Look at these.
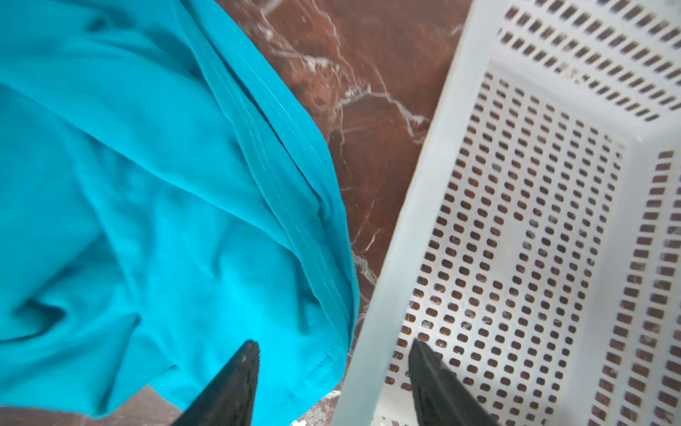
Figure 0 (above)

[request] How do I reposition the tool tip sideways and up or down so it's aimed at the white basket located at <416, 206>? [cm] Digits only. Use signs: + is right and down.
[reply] [3.2, -5.0]
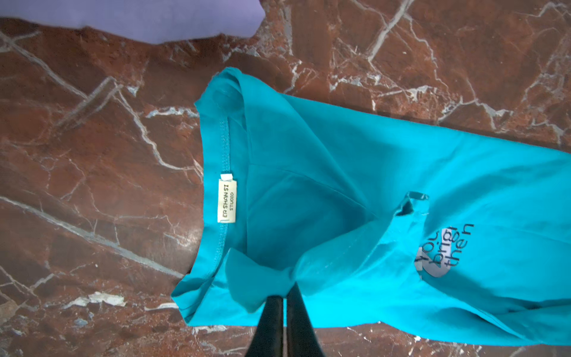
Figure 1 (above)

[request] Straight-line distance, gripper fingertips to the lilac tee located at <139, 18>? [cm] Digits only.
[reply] 14.7
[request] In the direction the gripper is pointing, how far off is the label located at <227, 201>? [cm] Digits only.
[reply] 9.1
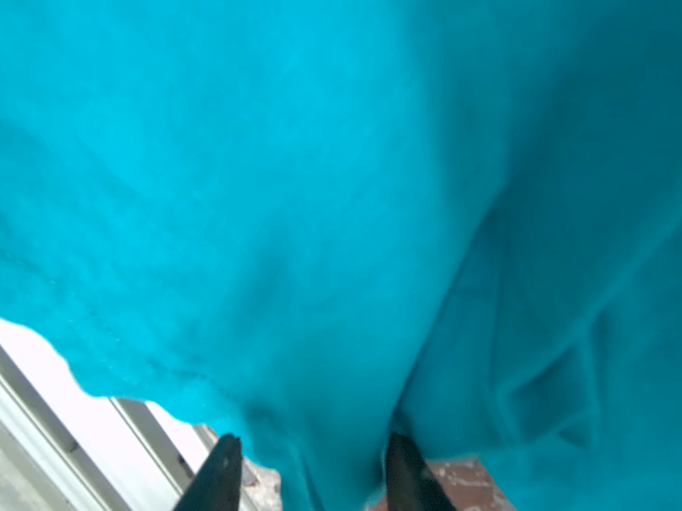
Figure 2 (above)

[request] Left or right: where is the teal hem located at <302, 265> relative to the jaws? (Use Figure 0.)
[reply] left
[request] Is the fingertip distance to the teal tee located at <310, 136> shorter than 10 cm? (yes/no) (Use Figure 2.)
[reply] yes
